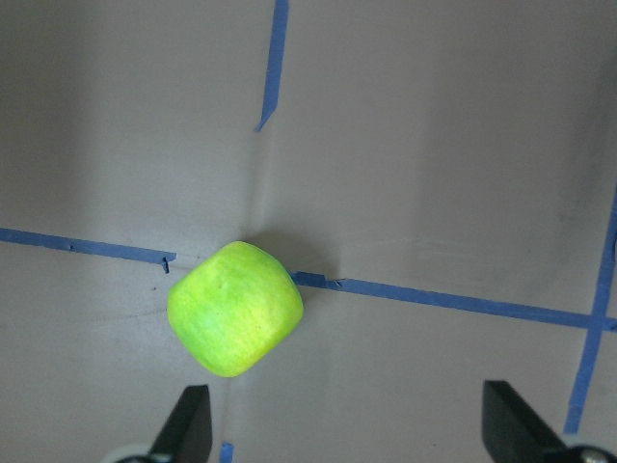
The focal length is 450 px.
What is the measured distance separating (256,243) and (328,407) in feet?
0.436

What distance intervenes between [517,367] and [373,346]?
0.333 feet

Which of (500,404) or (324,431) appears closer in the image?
(500,404)

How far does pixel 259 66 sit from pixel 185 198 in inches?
4.17

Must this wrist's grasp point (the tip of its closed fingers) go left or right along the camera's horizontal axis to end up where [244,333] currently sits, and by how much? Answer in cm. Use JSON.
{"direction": "left", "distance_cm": 5.0}

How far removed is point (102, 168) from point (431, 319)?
10.24 inches

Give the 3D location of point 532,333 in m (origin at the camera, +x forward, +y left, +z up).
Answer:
(0.312, -0.155, -0.071)

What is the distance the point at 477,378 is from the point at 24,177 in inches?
14.24

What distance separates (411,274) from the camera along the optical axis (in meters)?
0.315

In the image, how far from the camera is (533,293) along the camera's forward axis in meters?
0.309

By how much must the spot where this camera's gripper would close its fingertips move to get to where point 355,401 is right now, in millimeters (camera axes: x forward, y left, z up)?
(170, -21, -68)

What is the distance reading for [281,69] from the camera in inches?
12.02

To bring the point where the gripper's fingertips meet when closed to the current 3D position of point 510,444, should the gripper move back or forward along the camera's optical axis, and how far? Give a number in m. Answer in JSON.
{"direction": "back", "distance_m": 0.036}

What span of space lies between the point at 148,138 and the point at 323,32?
0.142 metres

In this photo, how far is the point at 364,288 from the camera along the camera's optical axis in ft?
1.046

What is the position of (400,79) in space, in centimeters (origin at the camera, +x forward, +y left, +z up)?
(29.9, -6.0, 10.1)

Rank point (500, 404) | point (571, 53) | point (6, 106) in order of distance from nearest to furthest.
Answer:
point (500, 404) < point (571, 53) < point (6, 106)

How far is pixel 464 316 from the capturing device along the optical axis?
0.315m

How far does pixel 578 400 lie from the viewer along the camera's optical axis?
315 millimetres

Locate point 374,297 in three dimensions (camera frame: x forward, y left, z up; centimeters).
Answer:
(31.9, -4.6, -4.7)

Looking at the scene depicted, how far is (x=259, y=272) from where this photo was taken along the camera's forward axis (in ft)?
0.879

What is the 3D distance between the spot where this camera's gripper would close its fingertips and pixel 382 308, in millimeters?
164

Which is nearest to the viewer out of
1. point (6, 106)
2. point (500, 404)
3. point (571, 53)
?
point (500, 404)

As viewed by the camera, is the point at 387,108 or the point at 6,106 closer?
the point at 387,108

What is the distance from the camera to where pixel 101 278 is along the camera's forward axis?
0.336m

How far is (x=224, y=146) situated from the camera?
31.5cm

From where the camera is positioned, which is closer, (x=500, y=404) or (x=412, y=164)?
(x=500, y=404)
